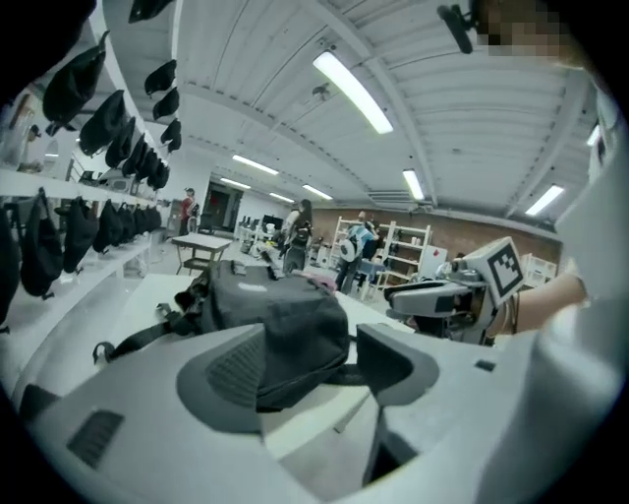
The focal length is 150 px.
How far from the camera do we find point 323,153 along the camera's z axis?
2888 millimetres

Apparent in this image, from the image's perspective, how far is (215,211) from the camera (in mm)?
4930

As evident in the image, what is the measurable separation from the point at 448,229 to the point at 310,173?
13.828ft

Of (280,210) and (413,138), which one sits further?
(280,210)

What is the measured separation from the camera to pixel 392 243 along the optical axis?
3.85 metres

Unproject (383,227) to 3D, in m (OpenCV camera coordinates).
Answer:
(2.133, -0.709, 4.173)

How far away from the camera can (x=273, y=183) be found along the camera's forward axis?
5.06 metres

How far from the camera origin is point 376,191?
4077 mm

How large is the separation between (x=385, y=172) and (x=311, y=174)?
2167 mm

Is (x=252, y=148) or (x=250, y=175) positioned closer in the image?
(x=252, y=148)

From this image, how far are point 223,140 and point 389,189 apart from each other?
4.60 m

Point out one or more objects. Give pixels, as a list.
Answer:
- backpack [279,319]

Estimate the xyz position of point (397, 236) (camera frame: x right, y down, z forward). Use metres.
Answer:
(2.362, -0.411, 3.793)

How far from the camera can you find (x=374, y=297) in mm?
3152

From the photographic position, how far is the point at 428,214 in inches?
137.33

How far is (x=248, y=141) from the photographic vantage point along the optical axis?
111.61 inches

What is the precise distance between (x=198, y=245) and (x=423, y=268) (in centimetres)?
439.3

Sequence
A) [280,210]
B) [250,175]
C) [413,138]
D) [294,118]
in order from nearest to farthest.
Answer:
[413,138]
[294,118]
[250,175]
[280,210]
